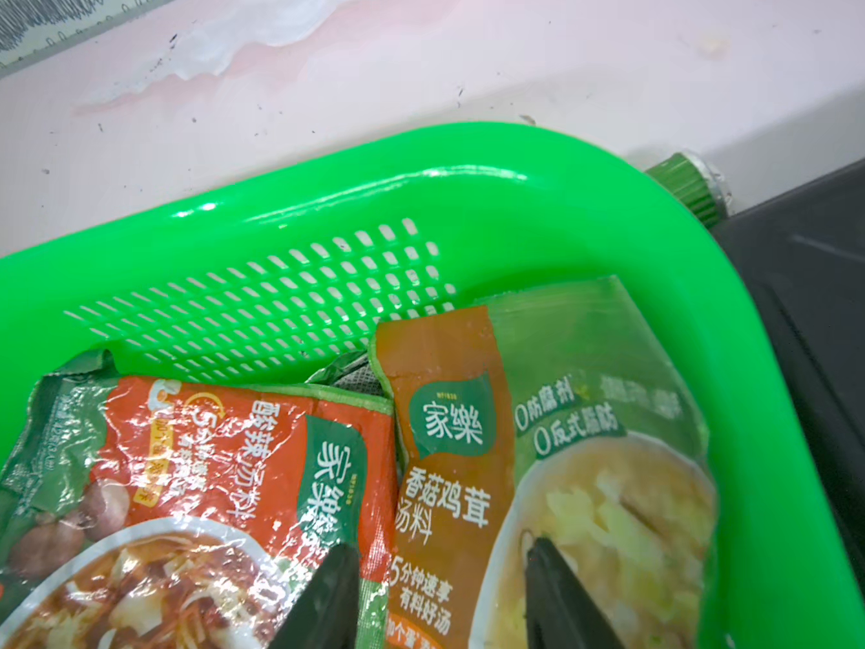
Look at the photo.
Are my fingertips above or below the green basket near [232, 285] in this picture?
below

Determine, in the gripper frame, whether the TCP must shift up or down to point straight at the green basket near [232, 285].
up

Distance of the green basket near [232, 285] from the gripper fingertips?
104mm

